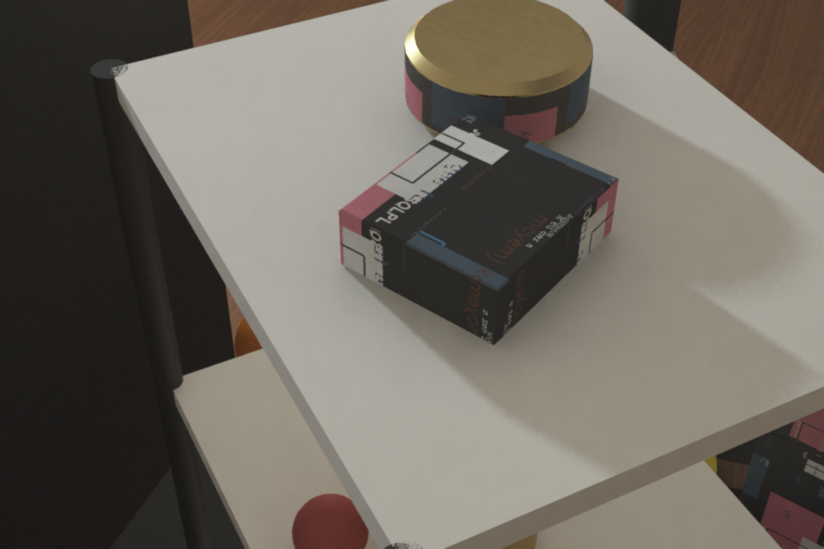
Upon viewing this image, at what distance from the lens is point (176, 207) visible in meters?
1.436

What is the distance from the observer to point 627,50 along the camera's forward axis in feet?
1.952

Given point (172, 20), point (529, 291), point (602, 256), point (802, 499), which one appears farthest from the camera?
point (172, 20)

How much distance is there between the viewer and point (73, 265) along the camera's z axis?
1265mm

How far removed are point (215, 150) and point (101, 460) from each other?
98.8 centimetres

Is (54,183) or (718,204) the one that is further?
(54,183)

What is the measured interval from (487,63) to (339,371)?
167mm

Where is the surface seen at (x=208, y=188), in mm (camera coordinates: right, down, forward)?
(-87, -37, 509)

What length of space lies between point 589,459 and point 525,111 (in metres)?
0.175

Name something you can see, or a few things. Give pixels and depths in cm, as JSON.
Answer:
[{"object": "can", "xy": [499, 67], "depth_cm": 51.7}]

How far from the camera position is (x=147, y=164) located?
134.8 cm

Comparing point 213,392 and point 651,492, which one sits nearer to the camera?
point 651,492

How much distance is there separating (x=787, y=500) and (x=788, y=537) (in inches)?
1.43

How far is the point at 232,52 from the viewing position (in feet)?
1.940

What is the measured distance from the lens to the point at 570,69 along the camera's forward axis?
0.518 metres

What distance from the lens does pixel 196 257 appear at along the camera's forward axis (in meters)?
1.520

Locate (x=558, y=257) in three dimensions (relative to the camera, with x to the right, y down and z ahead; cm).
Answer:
(5.6, -0.6, 45.3)

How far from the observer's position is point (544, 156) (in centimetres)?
47.9
